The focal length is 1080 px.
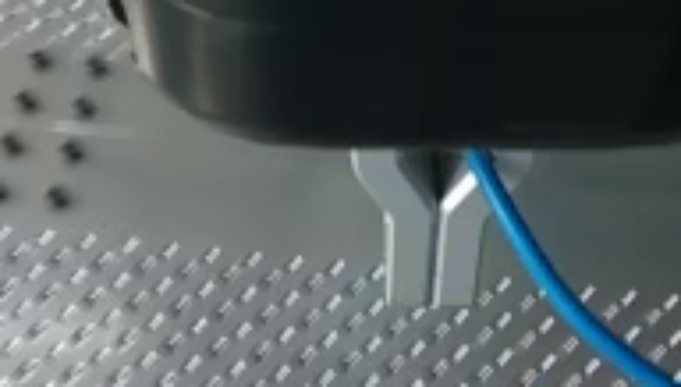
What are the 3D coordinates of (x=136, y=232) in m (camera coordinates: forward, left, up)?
(0.520, 0.098, -0.019)

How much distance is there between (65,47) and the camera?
0.592 metres

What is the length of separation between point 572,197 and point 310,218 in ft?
0.440

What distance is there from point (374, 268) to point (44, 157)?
176 mm

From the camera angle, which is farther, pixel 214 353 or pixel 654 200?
pixel 654 200

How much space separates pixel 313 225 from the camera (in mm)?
528

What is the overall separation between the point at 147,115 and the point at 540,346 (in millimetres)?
235

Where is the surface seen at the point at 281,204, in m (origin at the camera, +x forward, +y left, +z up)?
(0.535, 0.029, -0.005)

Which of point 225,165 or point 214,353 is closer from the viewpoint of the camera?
point 214,353

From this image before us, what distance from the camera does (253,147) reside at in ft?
1.824

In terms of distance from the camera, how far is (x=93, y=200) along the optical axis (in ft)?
1.741

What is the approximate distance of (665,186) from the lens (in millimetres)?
553

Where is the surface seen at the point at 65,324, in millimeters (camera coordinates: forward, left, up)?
(487, 124, -59)

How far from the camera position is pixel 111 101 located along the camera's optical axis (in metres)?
0.571

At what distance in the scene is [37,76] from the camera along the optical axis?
57.9 centimetres

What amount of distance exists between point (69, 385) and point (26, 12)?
237 mm

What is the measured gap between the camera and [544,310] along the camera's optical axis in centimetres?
50.4

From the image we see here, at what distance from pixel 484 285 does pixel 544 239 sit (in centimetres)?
4.3

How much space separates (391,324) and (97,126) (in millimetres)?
188

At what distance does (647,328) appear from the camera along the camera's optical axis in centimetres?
50.1

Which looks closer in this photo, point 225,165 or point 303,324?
point 303,324
